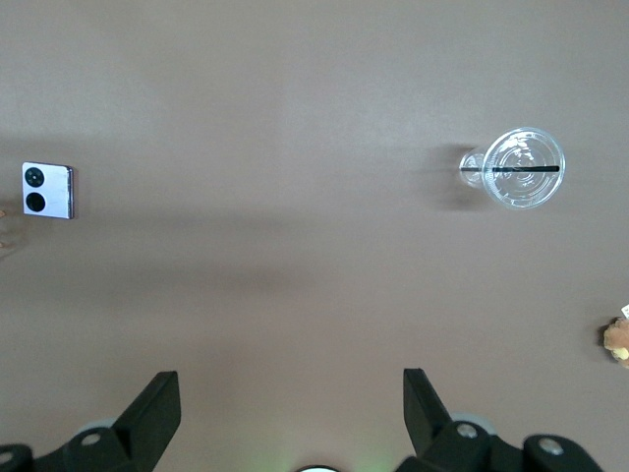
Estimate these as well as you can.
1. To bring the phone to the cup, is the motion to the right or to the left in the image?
right
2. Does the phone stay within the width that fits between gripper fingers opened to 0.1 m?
yes
